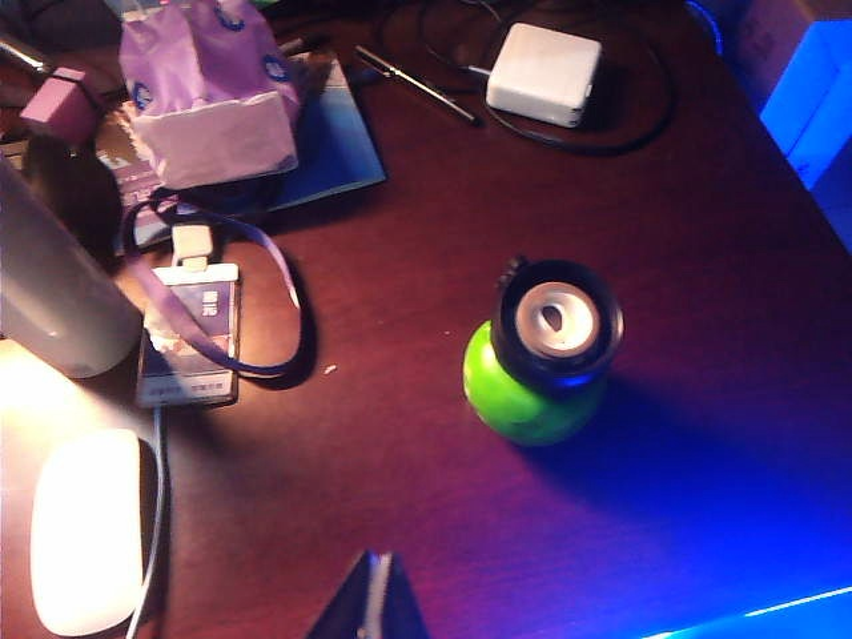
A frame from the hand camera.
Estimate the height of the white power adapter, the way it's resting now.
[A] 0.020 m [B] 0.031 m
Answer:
B
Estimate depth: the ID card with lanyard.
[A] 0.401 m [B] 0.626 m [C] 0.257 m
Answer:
A
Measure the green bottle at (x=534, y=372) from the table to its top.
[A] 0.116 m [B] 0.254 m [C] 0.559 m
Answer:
A
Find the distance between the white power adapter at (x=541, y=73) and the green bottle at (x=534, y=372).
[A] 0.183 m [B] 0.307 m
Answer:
B
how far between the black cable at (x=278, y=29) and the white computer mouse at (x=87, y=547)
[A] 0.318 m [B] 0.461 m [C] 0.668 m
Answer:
B
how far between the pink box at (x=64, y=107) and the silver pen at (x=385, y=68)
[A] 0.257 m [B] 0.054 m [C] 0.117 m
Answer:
A
